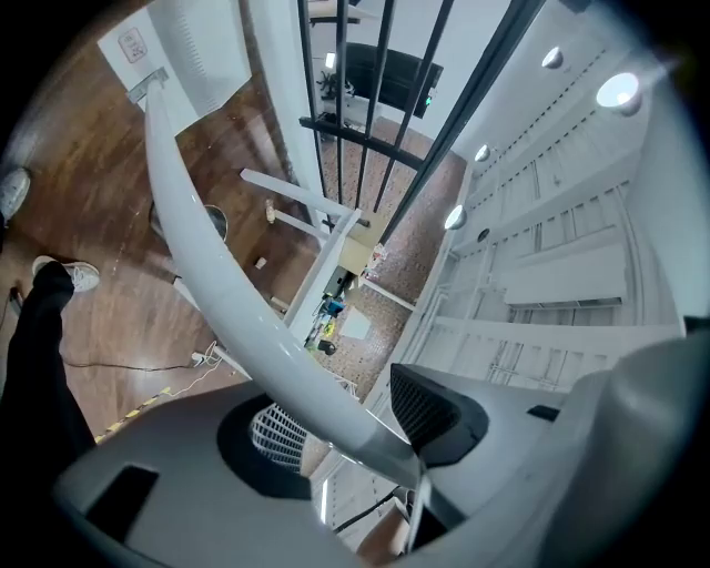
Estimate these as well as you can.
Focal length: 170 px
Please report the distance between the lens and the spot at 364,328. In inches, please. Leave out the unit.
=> 45.3
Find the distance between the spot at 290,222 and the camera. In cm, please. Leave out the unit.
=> 126.2
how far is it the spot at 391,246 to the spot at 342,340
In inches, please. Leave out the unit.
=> 102.7
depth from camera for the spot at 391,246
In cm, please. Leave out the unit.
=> 405.7
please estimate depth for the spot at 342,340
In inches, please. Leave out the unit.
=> 158.2
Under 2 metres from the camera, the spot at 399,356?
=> No.
